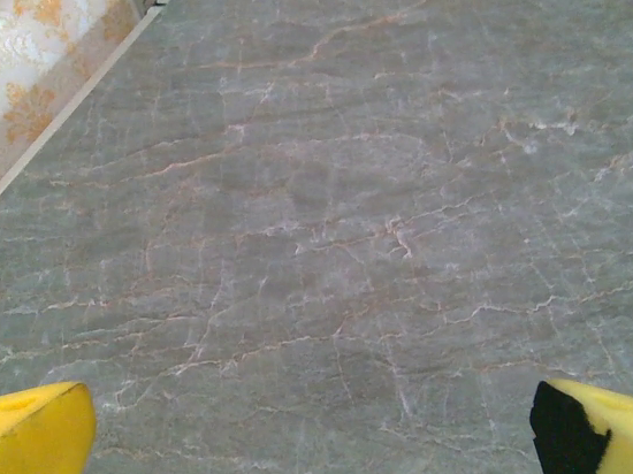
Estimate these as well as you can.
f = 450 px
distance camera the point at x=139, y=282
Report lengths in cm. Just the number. 20.3
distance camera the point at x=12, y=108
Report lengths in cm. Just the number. 33.5
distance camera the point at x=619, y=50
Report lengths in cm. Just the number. 26.5
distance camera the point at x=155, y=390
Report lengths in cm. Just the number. 17.2
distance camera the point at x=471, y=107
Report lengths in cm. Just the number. 24.9
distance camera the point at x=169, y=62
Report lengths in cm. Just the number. 31.5
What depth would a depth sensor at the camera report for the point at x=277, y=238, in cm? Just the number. 21.0
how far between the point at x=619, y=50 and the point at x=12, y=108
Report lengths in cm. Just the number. 41.3
